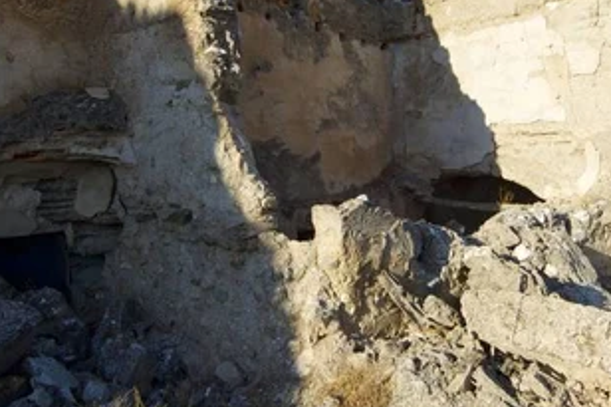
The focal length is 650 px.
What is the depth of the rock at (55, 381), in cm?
337.9
